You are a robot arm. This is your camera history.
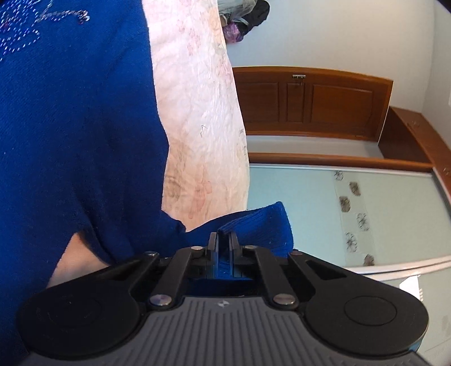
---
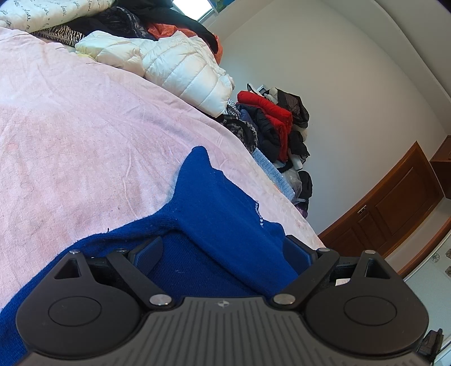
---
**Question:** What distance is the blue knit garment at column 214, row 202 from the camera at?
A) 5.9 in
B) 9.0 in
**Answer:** B)

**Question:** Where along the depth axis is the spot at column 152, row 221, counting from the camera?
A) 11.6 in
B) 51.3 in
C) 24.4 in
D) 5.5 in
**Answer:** D)

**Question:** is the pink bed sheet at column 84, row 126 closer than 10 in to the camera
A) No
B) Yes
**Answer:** B)

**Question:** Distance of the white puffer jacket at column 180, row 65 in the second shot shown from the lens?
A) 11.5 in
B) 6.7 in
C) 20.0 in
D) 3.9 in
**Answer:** C)

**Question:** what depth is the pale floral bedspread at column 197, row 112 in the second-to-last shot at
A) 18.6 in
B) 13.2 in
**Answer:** B)

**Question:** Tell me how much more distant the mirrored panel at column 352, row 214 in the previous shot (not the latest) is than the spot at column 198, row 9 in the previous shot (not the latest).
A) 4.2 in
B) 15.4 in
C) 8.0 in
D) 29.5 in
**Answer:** D)

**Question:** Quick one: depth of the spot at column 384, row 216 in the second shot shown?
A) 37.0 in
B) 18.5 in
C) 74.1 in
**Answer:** C)

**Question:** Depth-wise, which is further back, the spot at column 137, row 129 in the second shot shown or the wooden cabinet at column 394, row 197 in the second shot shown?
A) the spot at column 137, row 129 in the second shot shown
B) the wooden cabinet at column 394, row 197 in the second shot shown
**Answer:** B)

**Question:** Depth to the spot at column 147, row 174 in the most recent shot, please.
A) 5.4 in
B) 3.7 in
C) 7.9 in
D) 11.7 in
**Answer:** C)

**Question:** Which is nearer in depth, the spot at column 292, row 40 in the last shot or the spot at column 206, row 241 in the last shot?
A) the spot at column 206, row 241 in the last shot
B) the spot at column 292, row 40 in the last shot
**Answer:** A)

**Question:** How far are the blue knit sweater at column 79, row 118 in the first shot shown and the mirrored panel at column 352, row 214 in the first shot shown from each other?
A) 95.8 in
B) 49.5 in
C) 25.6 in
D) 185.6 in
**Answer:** B)

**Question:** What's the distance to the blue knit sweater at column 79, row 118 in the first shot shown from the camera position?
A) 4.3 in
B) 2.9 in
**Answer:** A)

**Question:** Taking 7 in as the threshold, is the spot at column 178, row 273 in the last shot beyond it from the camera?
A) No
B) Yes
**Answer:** A)

